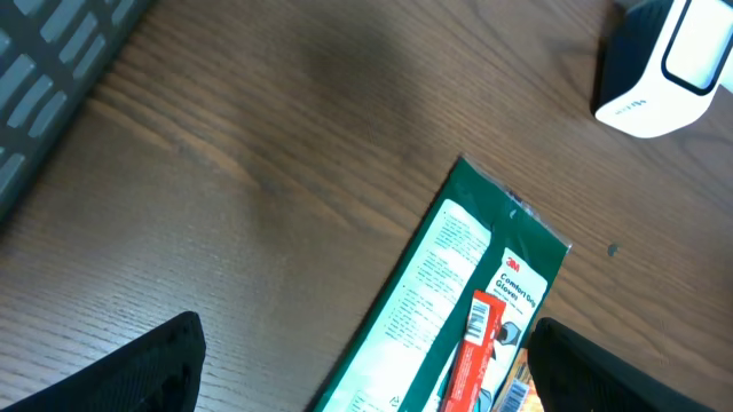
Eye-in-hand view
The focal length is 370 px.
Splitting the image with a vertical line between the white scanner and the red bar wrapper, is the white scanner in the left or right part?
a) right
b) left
a
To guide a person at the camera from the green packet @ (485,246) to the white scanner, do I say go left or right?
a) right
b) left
a
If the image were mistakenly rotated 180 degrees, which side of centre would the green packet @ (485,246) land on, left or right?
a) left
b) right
a
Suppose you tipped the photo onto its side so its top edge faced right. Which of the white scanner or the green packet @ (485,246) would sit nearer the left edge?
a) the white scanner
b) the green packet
b
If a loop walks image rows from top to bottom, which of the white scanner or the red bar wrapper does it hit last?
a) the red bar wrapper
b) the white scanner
a
